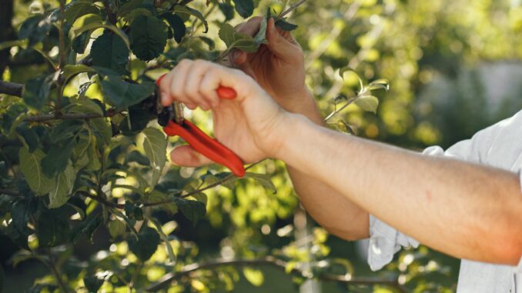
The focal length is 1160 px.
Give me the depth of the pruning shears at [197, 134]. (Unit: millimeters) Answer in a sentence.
The pruning shears at [197, 134] has a depth from the camera of 1308 millimeters.
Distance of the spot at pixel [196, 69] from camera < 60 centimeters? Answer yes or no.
no
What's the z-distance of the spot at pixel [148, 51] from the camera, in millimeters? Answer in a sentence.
The spot at pixel [148, 51] is at a depth of 1375 millimeters.
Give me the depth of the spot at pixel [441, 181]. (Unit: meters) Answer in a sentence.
Looking through the camera, the spot at pixel [441, 181] is about 1.20 meters away.
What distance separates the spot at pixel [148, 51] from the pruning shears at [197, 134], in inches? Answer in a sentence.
Measured point to point, the spot at pixel [148, 51] and the pruning shears at [197, 134] are 5 inches apart.
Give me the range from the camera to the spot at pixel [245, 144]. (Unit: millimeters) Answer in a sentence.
The spot at pixel [245, 144] appears at a camera distance of 1304 millimeters.
